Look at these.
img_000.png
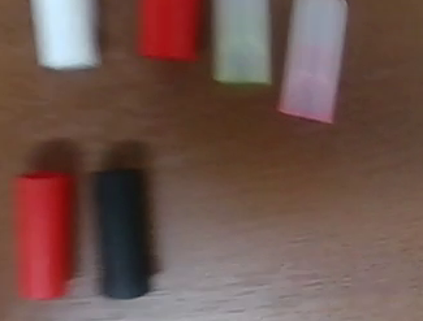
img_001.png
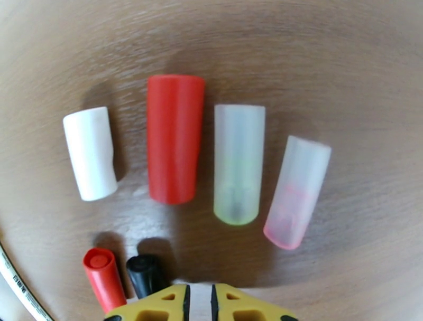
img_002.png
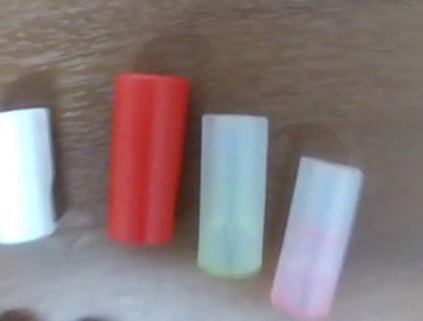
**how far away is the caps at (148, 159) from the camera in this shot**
The distance between the camera and the caps at (148, 159) comes out to 123 millimeters.

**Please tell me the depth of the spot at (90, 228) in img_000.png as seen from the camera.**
Seen from the camera, the spot at (90, 228) in img_000.png lies at a depth of 172 millimeters.

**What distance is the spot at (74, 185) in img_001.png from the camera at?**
Along the camera's viewing axis, the spot at (74, 185) in img_001.png is 89 millimeters out.

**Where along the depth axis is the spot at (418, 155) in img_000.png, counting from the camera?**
The spot at (418, 155) in img_000.png lies at roughly 161 millimeters from the camera.

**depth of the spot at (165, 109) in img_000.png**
The distance between the lens and the spot at (165, 109) in img_000.png is 167 millimeters.

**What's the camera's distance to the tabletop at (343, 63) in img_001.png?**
By my estimate, the tabletop at (343, 63) in img_001.png is 62 millimeters from the camera.

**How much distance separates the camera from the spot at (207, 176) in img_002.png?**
The depth of the spot at (207, 176) in img_002.png is 125 millimeters.

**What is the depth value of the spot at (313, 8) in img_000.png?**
The scene depth at the spot at (313, 8) in img_000.png is 148 millimeters.

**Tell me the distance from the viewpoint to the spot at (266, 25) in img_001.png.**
The estimated depth of the spot at (266, 25) in img_001.png from the camera is 62 millimeters.

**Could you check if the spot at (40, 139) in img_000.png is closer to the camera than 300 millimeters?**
yes

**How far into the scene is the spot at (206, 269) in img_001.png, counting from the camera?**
By my estimate, the spot at (206, 269) in img_001.png is 96 millimeters from the camera.

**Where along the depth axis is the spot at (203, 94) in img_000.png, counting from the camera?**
The spot at (203, 94) in img_000.png lies at roughly 165 millimeters from the camera.

